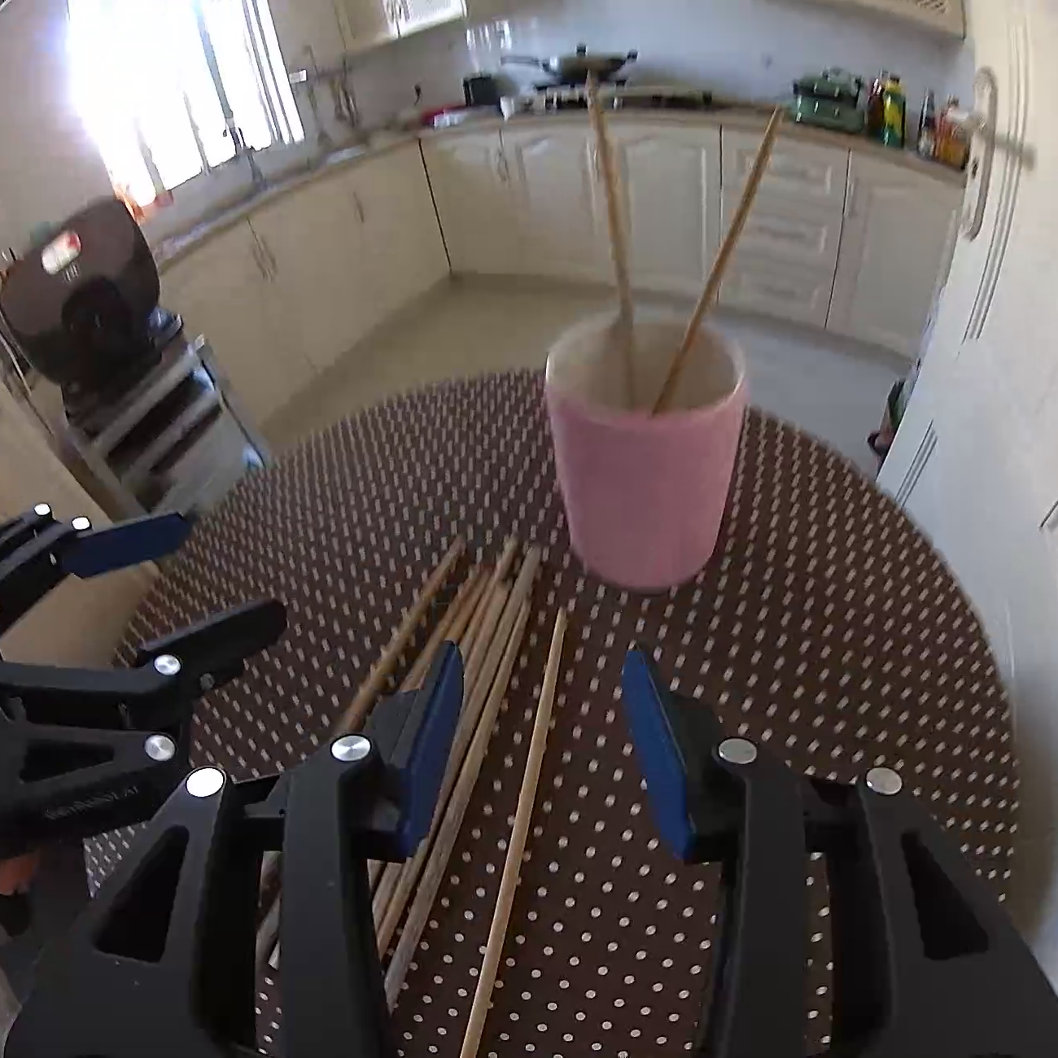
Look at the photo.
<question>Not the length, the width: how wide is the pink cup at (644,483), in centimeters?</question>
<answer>About 7.2 cm</answer>
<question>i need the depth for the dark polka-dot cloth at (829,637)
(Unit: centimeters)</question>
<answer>About 20.9 cm</answer>
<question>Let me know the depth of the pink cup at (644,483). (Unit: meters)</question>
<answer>About 0.185 m</answer>
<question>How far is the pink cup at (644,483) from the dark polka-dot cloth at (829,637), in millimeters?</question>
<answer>About 124 mm</answer>
